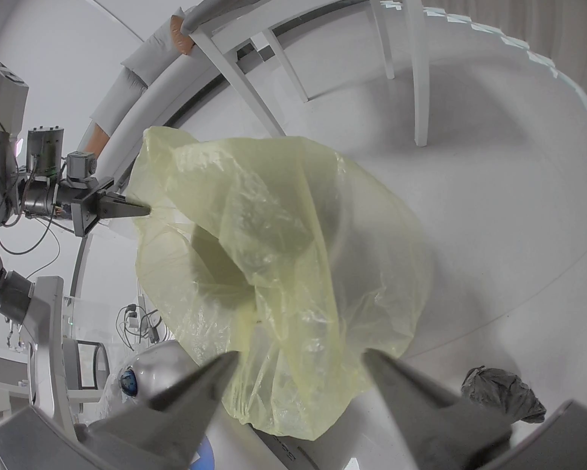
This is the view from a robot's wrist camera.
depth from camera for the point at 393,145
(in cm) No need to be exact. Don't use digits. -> forty-five centimetres
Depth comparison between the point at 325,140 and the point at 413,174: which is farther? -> the point at 325,140
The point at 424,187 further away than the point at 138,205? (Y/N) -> Y
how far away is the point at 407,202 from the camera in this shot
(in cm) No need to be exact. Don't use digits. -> thirty-eight centimetres
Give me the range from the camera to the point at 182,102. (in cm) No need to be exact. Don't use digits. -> one hundred twenty-six centimetres
